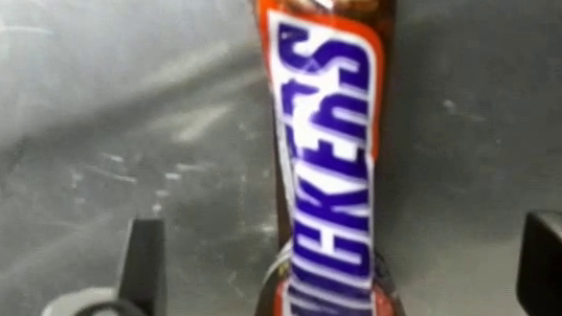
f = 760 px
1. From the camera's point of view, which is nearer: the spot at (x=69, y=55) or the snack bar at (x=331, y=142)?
It looks like the snack bar at (x=331, y=142) is nearer.
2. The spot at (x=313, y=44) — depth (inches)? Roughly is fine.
Roughly 6 inches.
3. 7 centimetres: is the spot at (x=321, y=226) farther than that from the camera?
Yes.
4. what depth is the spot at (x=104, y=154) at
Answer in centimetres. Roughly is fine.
18 centimetres or so.
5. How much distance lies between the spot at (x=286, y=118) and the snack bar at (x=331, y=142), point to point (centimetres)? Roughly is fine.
Estimated: 1 centimetre.
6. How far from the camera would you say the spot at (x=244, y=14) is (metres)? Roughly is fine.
Depth: 0.17 metres.
